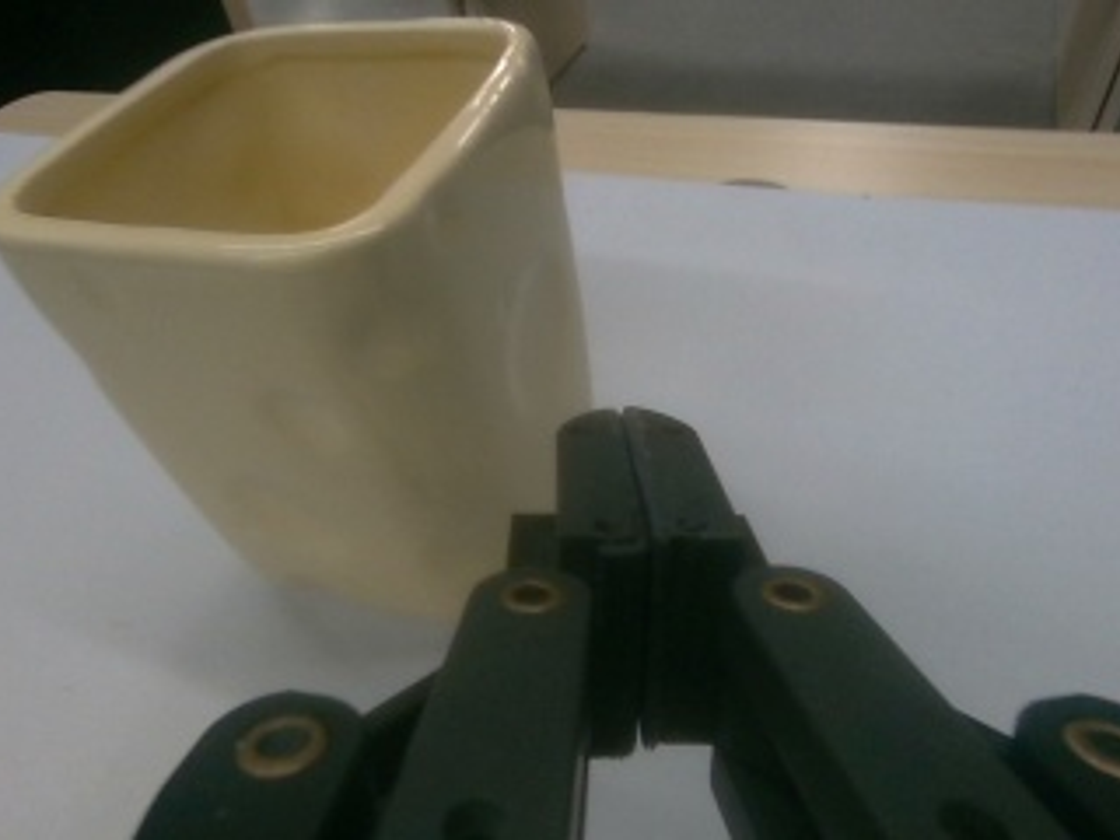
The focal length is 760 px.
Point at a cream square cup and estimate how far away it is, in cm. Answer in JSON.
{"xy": [281, 243], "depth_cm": 10.8}
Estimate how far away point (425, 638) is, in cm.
18.7
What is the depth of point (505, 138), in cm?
13.1
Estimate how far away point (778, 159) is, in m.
0.356
